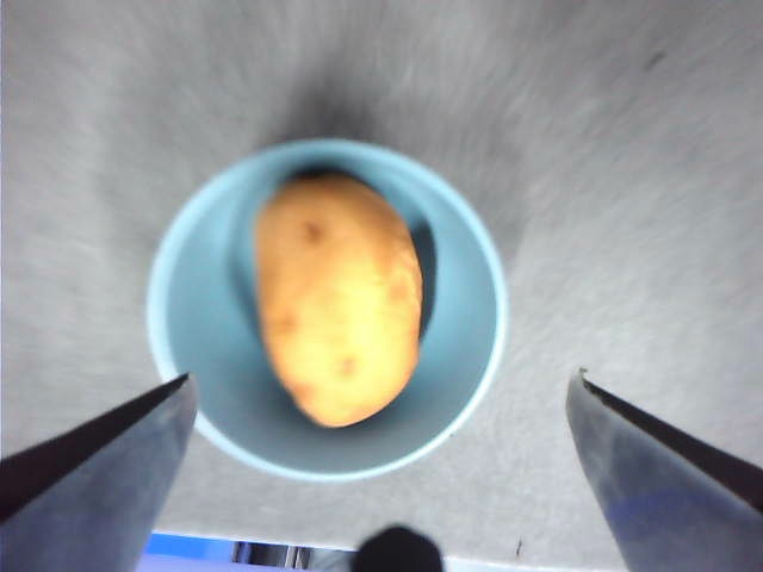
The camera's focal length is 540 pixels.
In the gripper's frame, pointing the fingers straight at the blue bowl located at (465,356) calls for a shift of 2.9 centimetres right and 2.9 centimetres down.
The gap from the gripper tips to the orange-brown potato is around 5.3 centimetres.
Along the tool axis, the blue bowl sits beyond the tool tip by 6.8 centimetres.
